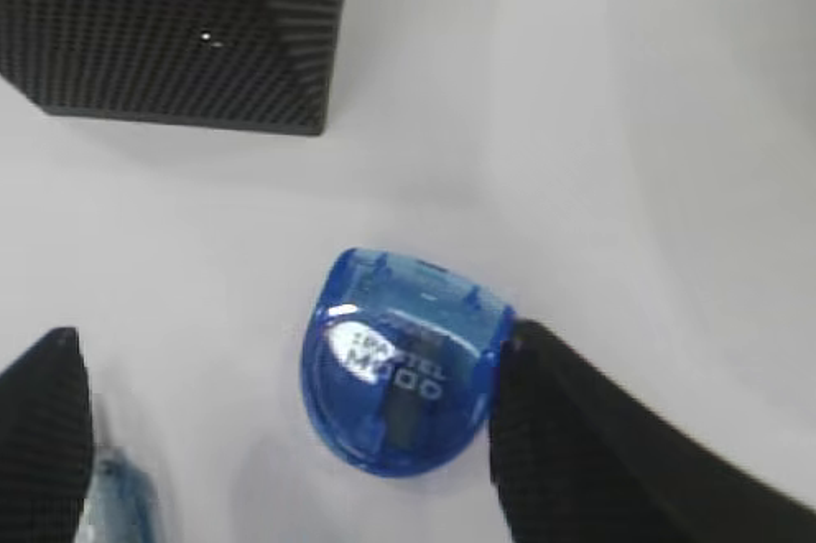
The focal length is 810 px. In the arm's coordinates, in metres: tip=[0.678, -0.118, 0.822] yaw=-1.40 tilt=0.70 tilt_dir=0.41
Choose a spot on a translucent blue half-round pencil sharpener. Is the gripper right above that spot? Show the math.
Translucent blue half-round pencil sharpener: at (402, 362)
Spot straight below the gripper: (316, 355)
Offset right in the picture ≈ 0.016 m
Offset up in the picture ≈ -0.002 m
Picture right, in the arm's axes = (cos(yaw), sin(yaw)) = (cos(-1.40), sin(-1.40)) = (0.170, -0.985)
Picture up, in the arm's axes = (-sin(yaw), cos(yaw)) = (0.985, 0.170)
Move = offset right · picture right + offset up · picture up = 0.016 · (0.170, -0.985) + (-0.002) · (0.985, 0.170) = (0.001, -0.016) m
Goal = tip + move = (0.678, -0.118) + (0.001, -0.016) = (0.679, -0.134) m
Distance to move = √(0.001² + (-0.016)²) = 0.016 m
Lined up (within 0.02 m)? 0.016 < 0.02, so yes
